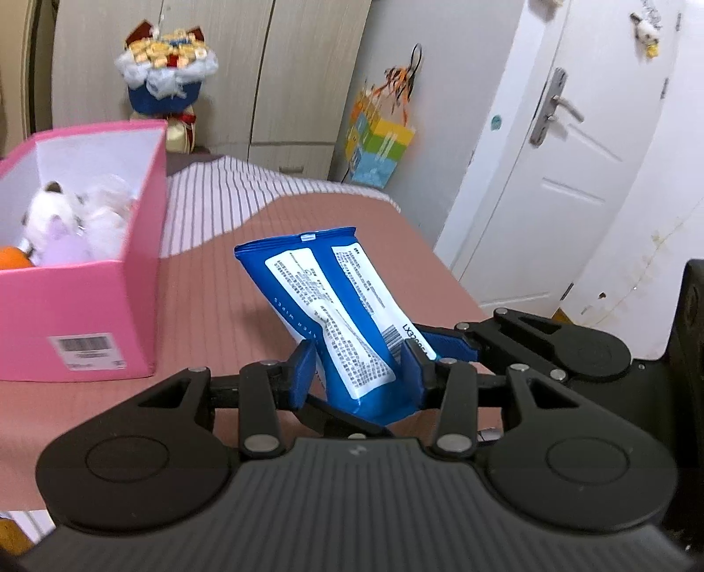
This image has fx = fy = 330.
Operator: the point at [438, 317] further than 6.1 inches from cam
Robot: Yes.
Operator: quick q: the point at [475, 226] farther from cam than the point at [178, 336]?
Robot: Yes.
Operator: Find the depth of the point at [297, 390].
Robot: 4.1 inches.
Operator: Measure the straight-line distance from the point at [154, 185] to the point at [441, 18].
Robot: 34.1 inches.
